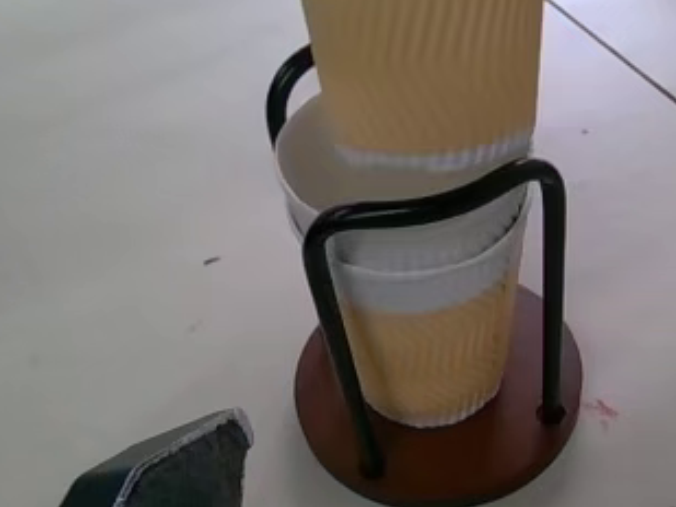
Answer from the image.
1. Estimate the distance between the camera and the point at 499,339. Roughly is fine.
267mm
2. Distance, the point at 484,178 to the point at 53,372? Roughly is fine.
190mm
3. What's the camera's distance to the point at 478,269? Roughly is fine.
230mm
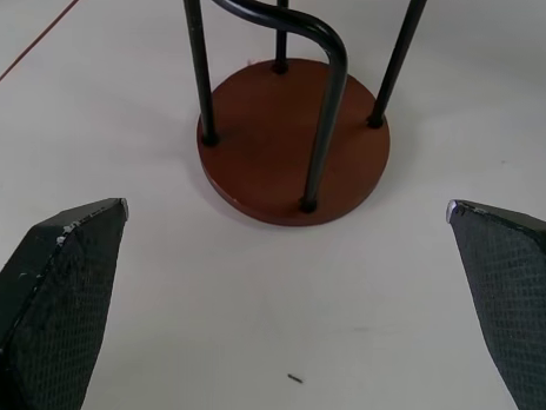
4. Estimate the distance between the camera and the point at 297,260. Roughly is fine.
222mm
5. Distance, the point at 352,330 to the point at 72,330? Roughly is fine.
157mm
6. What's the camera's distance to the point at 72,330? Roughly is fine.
71mm
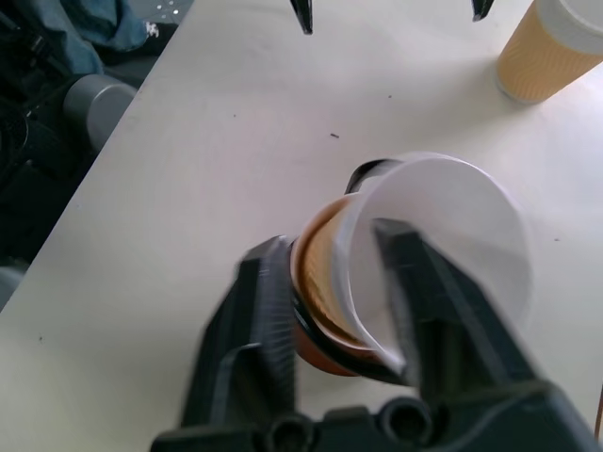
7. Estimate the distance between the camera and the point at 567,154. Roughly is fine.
300mm
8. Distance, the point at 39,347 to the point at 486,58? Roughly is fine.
406mm
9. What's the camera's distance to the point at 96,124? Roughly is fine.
380mm
